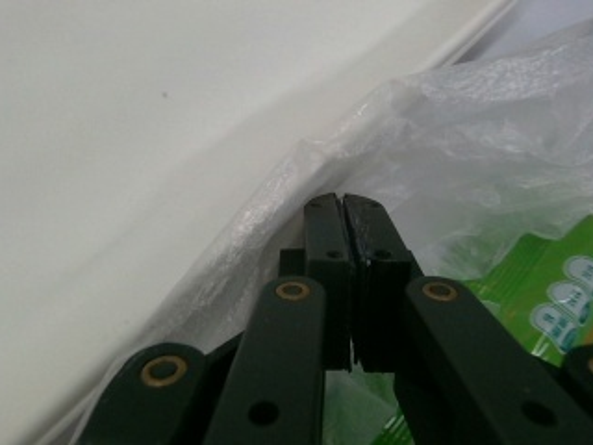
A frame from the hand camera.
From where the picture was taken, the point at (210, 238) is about 106 mm away.
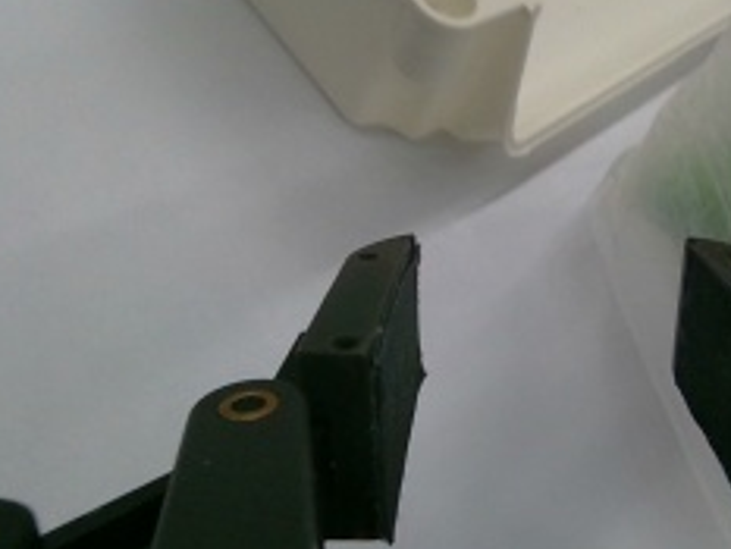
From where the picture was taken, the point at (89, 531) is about 73 mm away.
